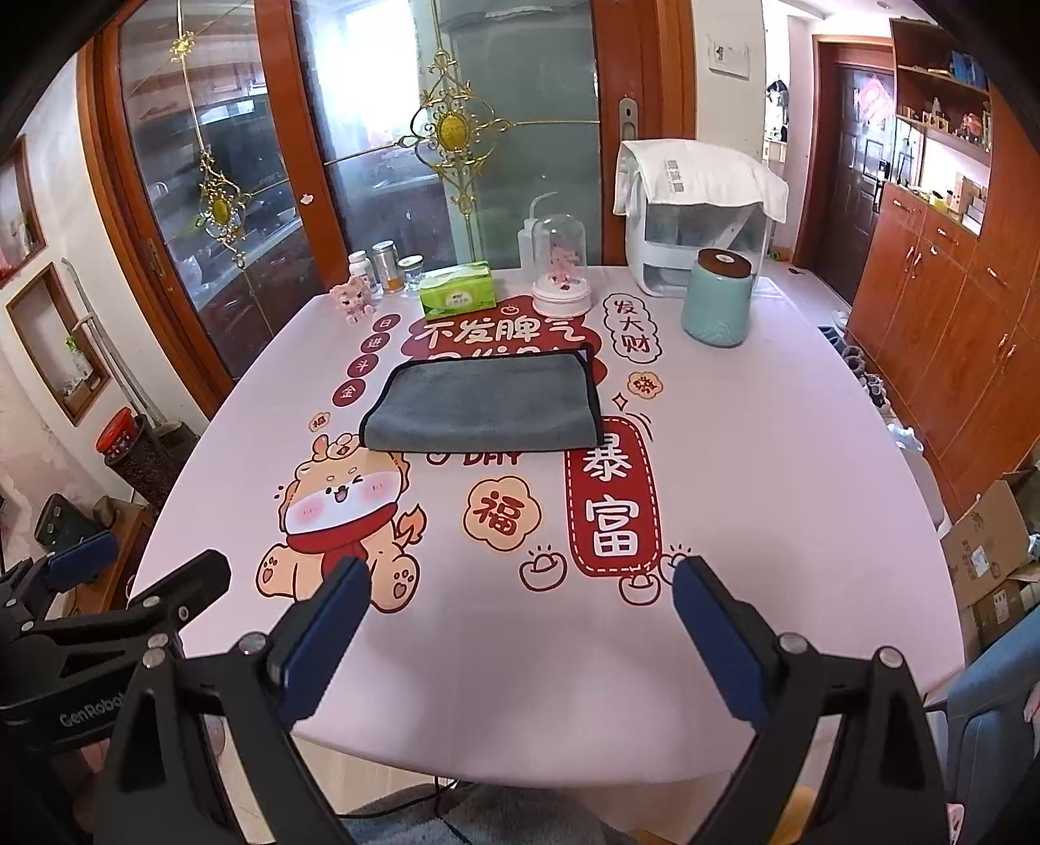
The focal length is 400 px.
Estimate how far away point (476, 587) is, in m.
0.359
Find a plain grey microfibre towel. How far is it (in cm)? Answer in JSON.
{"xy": [507, 403], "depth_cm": 50.6}
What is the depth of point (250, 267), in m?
0.869
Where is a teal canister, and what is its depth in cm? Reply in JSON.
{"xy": [716, 309], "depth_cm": 52.6}
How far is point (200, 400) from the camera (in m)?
1.150
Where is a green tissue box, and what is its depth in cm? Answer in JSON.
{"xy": [460, 288], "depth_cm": 65.7}
